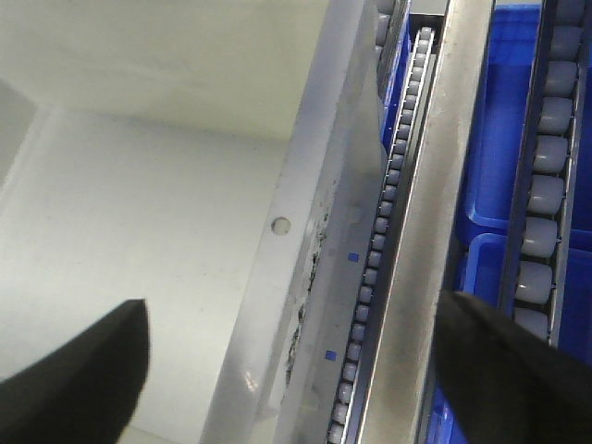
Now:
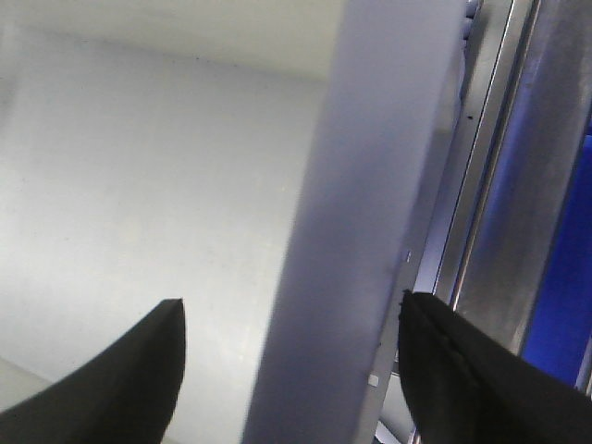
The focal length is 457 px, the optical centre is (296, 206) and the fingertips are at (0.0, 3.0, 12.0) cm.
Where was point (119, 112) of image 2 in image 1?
[137, 165]
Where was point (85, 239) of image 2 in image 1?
[96, 262]
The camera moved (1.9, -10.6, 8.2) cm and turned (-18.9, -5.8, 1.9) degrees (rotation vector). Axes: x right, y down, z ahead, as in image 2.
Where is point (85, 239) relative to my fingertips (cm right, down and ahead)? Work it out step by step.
Match in image 1: (96, 262)
Lens distortion: small
Without the rotation = (96, 262) rotated by (18.9, 5.8, -1.9) degrees = (147, 116)
Disparity in y = 116 - 239 = -123 px
Pixels from centre = 116 - 206 = -90 px
Depth = (focal length * move down - pixels from centre * move ahead) / disparity = (457 * (-10.6) - (-90) * 8.2) / (-123) = (-4844.2 - (-738)) / (-123) = -4106.2 / (-123) = 33.4 cm
Right of the camera = (x - centre x) * depth / focal length = (85 - 296) * 33.4 / 457 = -15.4 cm
Down from the camera = (y - centre y) * depth / focal length = (239 - 206) * 33.4 / 457 = 2.4 cm
From the fingertips = (right, down, depth) - fingertips = (-15.4, 2.4, 33.4) - (0.0, 3.0, 12.0) = (-15.4, -0.6, 21.4) cm
Would the fingertips close on that exact spot? no
